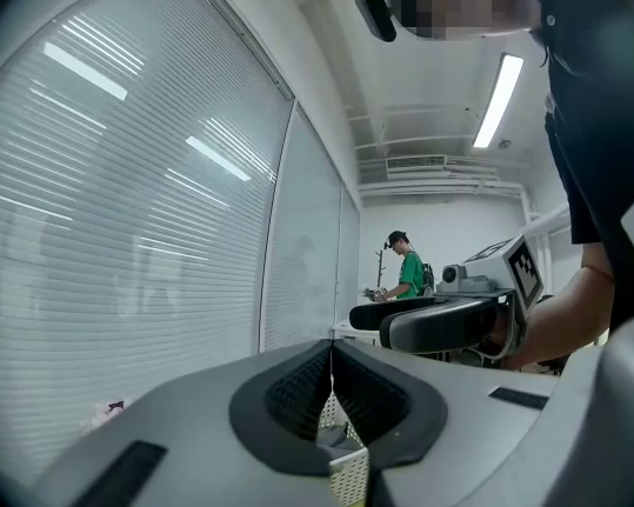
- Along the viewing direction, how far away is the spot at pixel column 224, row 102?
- 0.538 meters
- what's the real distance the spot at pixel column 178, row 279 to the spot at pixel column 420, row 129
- 2.899 meters
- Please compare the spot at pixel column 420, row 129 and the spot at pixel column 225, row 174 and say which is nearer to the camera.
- the spot at pixel column 225, row 174
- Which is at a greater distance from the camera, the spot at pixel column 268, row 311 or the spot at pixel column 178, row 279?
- the spot at pixel column 268, row 311
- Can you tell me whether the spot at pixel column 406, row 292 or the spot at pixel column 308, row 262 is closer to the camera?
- the spot at pixel column 308, row 262
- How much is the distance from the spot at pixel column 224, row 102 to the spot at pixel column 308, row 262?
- 0.971 meters
